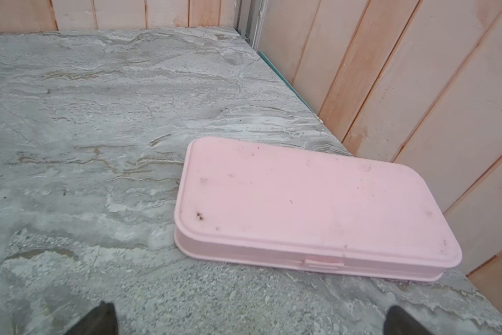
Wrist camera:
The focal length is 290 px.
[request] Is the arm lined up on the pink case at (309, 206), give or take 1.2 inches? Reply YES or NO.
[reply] NO
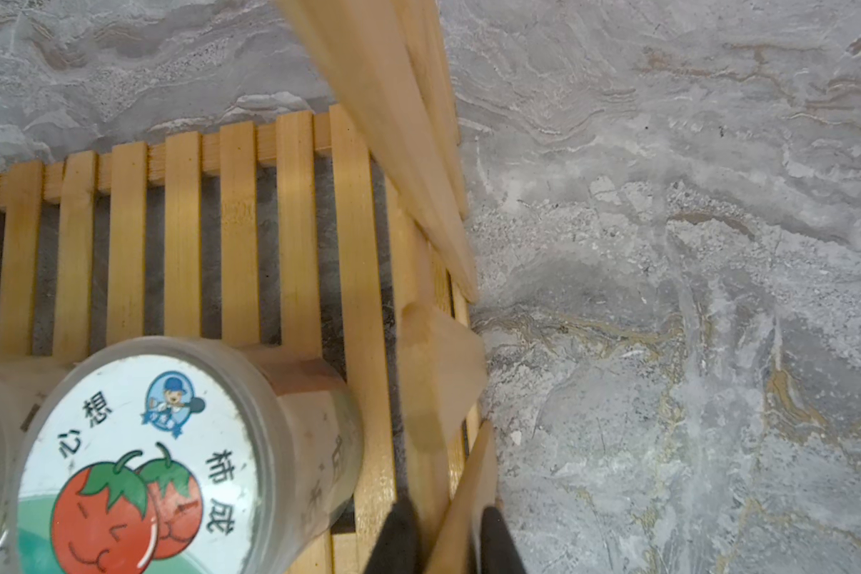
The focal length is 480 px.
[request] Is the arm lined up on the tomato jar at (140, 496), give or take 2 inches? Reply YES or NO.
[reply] NO
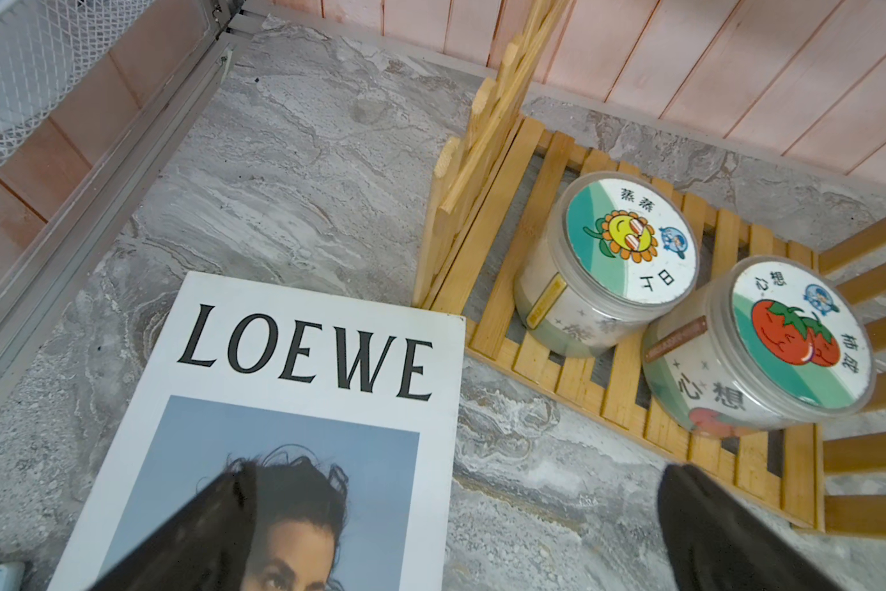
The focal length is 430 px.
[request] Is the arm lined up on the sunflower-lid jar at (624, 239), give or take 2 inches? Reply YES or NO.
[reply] NO
